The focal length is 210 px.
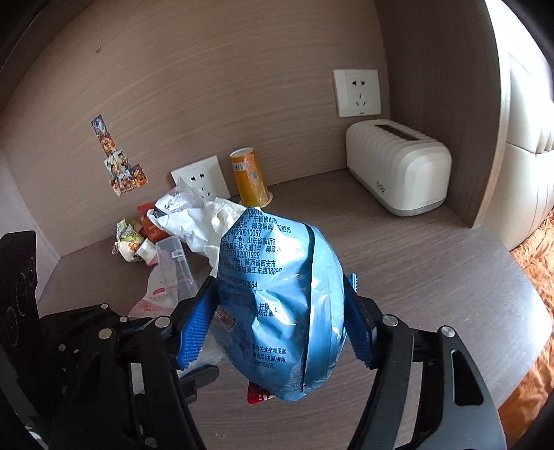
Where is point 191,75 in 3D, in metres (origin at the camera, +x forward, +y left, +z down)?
(0.241, 0.128, -0.229)

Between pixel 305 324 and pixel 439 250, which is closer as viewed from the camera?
pixel 305 324

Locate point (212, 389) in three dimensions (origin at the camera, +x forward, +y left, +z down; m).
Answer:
(0.139, 0.055, 0.142)

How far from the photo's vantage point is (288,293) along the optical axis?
0.080 metres

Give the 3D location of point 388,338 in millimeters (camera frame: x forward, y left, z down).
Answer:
(64, -42, 42)

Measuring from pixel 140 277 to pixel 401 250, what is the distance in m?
0.355

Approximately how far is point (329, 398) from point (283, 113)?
1.199 ft

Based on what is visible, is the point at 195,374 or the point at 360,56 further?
the point at 360,56

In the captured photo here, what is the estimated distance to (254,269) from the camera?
0.267 feet

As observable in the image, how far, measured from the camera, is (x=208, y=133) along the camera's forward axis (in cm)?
30.6

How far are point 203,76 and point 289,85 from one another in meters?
0.134

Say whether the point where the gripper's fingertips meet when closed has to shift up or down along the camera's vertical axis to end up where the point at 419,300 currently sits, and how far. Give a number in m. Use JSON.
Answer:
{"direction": "down", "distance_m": 0.034}

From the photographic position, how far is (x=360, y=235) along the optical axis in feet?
0.809

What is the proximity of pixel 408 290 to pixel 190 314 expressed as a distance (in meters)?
0.194

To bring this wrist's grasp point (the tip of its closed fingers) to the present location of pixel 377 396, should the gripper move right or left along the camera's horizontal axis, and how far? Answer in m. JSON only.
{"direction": "right", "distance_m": 0.027}

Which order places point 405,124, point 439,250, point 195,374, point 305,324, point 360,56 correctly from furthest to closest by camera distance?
1. point 405,124
2. point 360,56
3. point 439,250
4. point 195,374
5. point 305,324

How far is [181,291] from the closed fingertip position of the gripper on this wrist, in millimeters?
103

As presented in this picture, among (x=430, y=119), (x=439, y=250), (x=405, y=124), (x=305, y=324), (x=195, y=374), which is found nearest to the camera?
(x=305, y=324)

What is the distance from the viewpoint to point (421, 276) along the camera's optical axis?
0.181m

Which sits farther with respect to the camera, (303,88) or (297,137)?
(297,137)

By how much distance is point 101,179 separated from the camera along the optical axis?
1.002ft

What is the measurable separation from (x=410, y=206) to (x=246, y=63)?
0.307 metres

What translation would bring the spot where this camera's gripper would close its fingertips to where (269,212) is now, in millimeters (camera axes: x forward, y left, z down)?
(192, 12, -59)

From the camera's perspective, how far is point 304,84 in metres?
0.277

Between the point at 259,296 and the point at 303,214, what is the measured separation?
0.760 ft

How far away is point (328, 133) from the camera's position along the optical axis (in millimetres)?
335

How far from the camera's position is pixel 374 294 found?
18.3 cm
